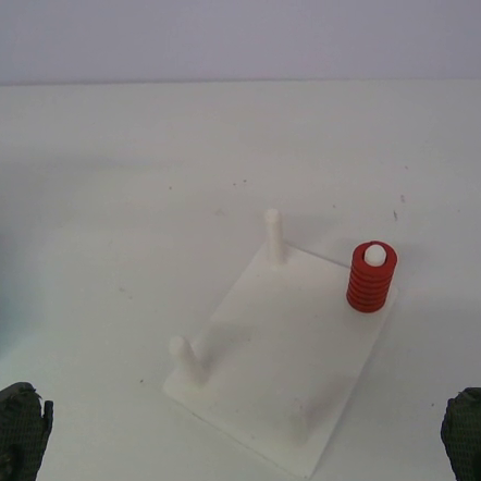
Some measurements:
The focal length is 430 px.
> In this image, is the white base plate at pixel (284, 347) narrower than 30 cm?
Yes
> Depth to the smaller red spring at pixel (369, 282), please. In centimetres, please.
30.1 cm
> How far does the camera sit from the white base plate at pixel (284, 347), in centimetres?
32.6 cm
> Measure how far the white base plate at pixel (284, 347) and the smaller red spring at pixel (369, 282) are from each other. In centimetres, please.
8.1 cm
